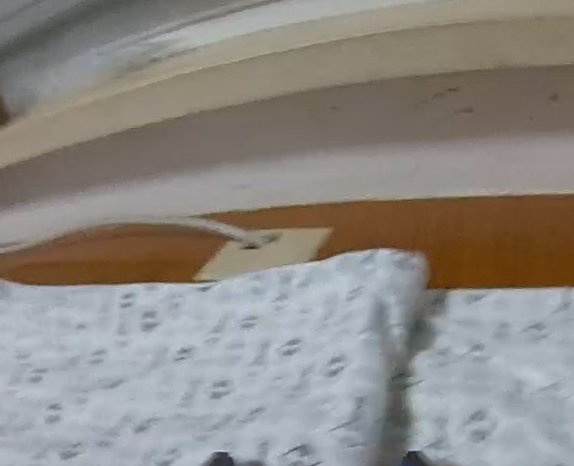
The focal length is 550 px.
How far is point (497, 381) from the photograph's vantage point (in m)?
0.205

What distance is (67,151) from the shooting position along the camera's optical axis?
0.466 meters

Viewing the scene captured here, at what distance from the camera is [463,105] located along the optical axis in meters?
0.336

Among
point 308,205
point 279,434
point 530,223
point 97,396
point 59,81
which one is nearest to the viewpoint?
point 279,434

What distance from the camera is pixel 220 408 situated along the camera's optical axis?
231mm

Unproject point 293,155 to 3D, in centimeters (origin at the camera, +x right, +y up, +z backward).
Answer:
(0.4, 5.5, -39.7)

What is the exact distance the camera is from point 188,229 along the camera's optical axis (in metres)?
0.446

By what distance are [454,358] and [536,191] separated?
6.80 inches

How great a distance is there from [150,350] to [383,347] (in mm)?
129

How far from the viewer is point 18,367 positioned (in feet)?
1.012

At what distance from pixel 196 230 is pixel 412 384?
0.262m

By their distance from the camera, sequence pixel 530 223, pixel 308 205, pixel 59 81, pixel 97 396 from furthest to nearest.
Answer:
1. pixel 59 81
2. pixel 308 205
3. pixel 530 223
4. pixel 97 396

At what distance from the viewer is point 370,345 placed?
0.752 ft

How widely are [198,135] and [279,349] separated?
21.7cm

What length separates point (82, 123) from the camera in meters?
0.391

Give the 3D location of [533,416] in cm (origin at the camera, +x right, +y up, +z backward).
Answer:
(9.1, -6.5, -18.4)

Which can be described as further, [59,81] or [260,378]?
[59,81]

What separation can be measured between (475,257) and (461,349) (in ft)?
0.328

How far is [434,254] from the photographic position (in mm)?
328

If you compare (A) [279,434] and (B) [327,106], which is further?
(B) [327,106]

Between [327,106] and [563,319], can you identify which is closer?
[563,319]

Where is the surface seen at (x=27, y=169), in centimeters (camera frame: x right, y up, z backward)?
(-24.5, 6.8, -49.4)

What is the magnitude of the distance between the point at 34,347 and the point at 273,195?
20.1 cm
